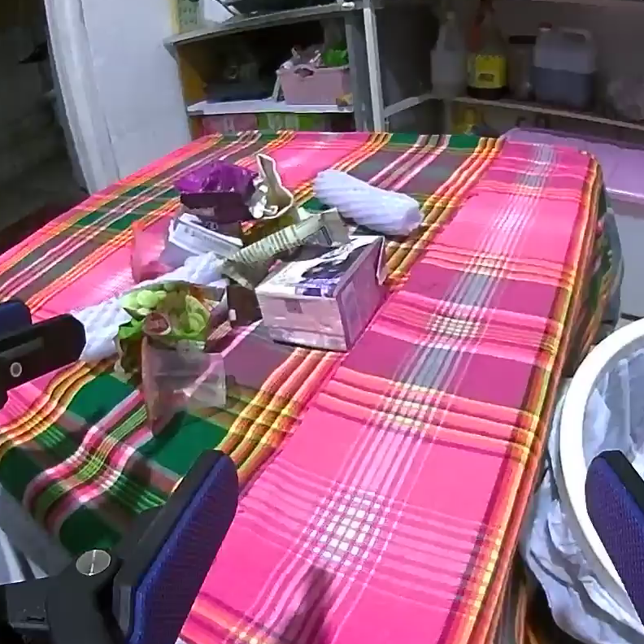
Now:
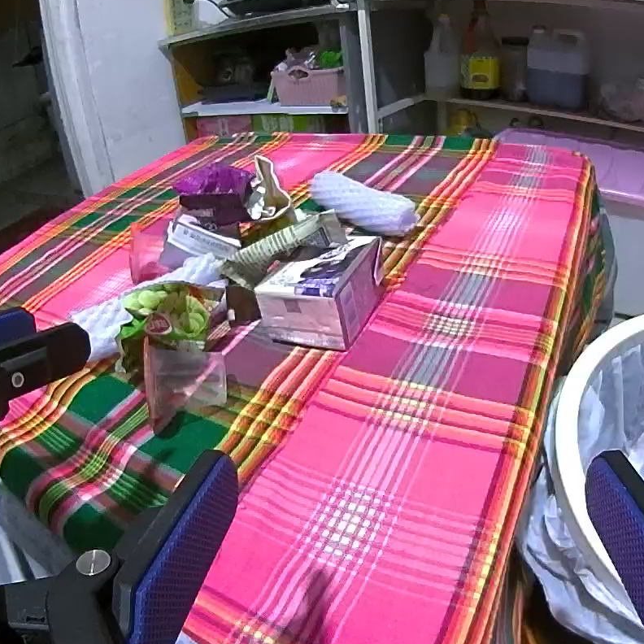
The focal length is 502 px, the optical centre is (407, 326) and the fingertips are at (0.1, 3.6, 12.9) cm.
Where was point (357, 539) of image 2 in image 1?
[356, 544]
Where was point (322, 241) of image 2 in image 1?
[324, 240]
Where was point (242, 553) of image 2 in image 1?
[239, 557]
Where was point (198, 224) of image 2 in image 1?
[200, 223]
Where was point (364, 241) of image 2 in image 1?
[367, 240]
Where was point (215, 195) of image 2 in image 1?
[217, 194]
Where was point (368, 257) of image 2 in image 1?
[371, 256]
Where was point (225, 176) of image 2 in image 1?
[227, 175]
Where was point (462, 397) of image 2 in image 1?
[465, 400]
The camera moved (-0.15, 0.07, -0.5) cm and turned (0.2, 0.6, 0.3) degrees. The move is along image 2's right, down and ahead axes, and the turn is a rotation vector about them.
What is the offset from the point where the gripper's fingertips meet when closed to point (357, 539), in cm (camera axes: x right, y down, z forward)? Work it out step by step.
In image 1: (356, 544)
Lens distortion: too large to triangulate
Estimated depth ≈ 18.3 cm
Right of the camera ≈ -2.0 cm
Down from the camera ≈ 8.3 cm
From the fingertips = (right, down, depth) − fingertips = (-2.0, 8.3, 18.3) − (0.1, 3.6, 12.9) = (-2.1, 4.7, 5.4) cm
Would closing now pinch that exact spot? no
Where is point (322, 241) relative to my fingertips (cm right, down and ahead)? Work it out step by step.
In image 1: (324, 240)
Lens distortion: small
Without the rotation = (324, 240) rotated by (-0.2, -0.6, -0.3) degrees = (318, 242)
Disparity in x = 318 − 322 = -4 px, too small to triangulate
Estimated depth ≈ 29.3 cm
Right of the camera ≈ -5.1 cm
Down from the camera ≈ -5.1 cm
From the fingertips = (right, down, depth) − fingertips = (-5.1, -5.1, 29.3) − (0.1, 3.6, 12.9) = (-5.2, -8.7, 16.4) cm
Would closing now pinch that exact spot? no
